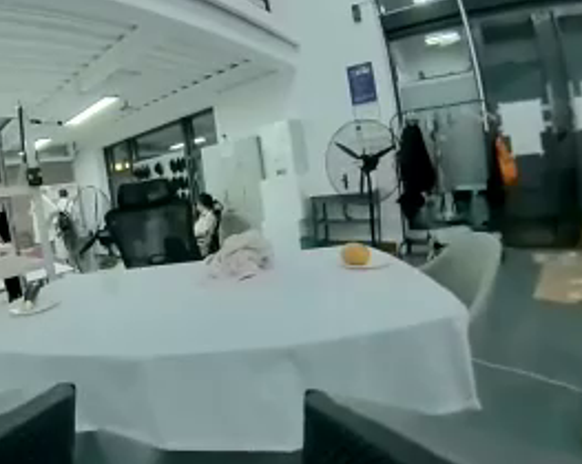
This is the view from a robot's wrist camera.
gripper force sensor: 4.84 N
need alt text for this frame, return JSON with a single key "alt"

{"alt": "White-covered table in a workshop-like room with a crumpled cloth and a round orange item on a plate, with a large fan and clothes rack behind"}

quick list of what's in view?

A table with a white cloth, a crumpled pale cloth, a round orange item on a plate, chairs, a big fan, and clothes on a rack.

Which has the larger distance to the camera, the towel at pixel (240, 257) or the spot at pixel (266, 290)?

the towel at pixel (240, 257)

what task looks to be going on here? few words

Unclear, maybe tabletop pick-and-place or tidying

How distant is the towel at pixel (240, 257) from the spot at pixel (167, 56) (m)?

3.52 m

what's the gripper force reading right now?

4.84 N

